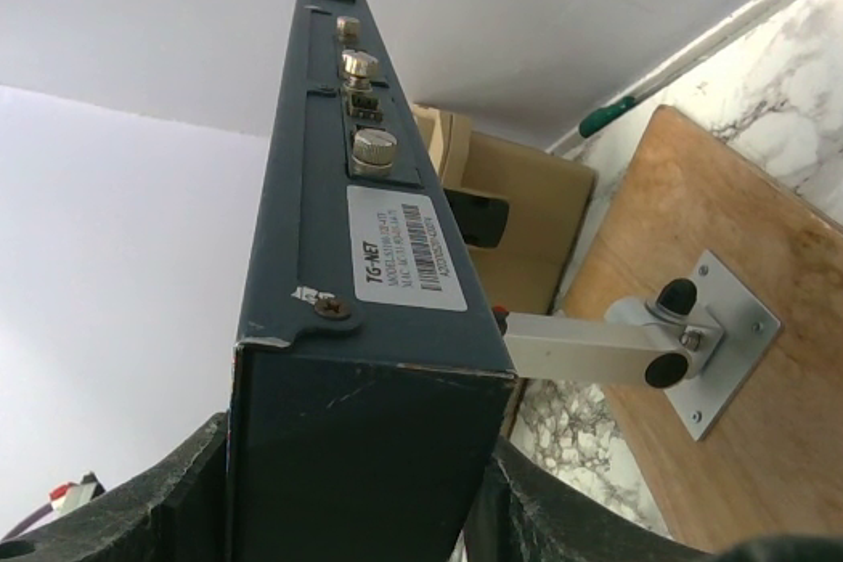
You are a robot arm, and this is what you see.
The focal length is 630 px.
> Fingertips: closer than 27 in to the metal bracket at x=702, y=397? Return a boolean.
True
